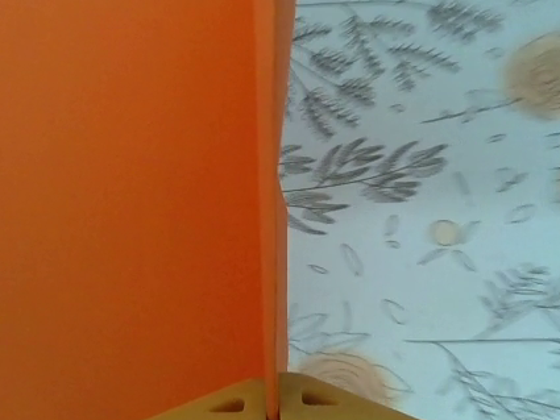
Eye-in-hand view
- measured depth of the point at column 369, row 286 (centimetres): 19.7
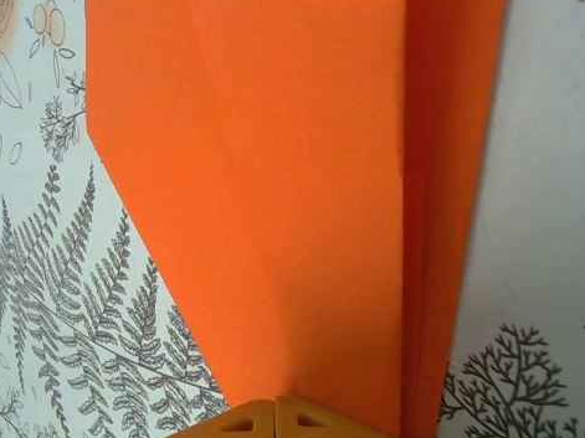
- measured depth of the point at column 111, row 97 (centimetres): 11.6
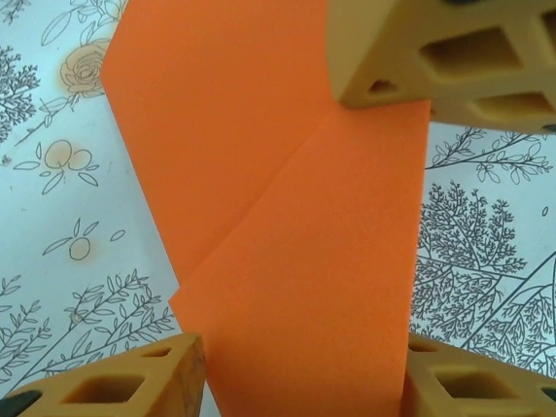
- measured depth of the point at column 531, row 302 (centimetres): 12.5
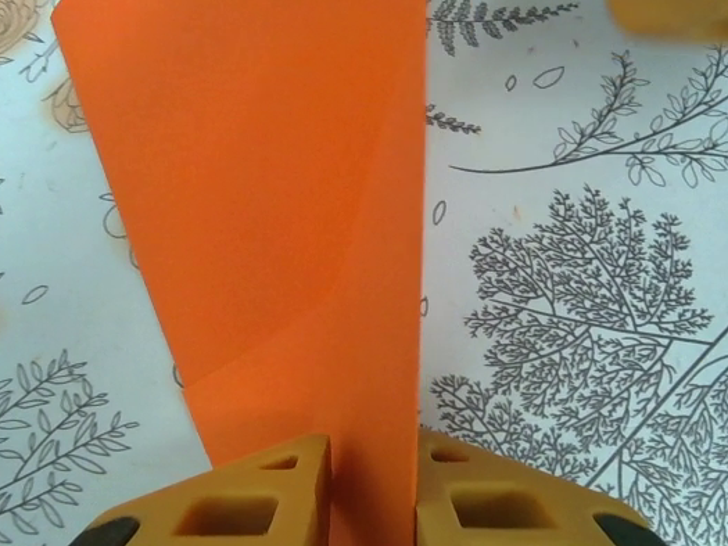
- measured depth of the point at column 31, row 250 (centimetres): 12.2
